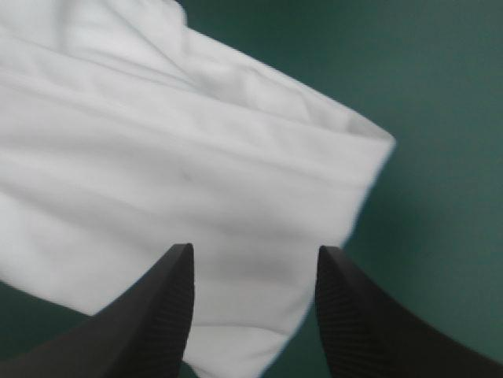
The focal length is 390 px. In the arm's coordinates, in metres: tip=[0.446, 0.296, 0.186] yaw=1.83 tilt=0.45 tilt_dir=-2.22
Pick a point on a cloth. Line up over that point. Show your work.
Cloth: at (151, 138)
Where the gripper would land: (300, 229)
Error right in the image ≈ -0.083 m
Error up in the image ≈ 0.048 m
Image right, in the arm's axes = (cos(yaw), sin(yaw)) = (cos(1.83), sin(1.83)) = (-0.256, 0.967)
Image up, in the arm's axes = (-sin(yaw), cos(yaw)) = (-0.967, -0.256)
Move = error right × image right + error up × image up = -0.083 × (-0.256, 0.967) + 0.048 × (-0.967, -0.256) = (-0.025, -0.093) m
Goal = tip + move = (0.446, 0.296) + (-0.025, -0.093) = (0.421, 0.203) m
Length of the move = √((-0.025)² + (-0.093)²) = 0.096 m
Lined up before the move (within 0.02 m)? 0.096 ≥ 0.02, so no
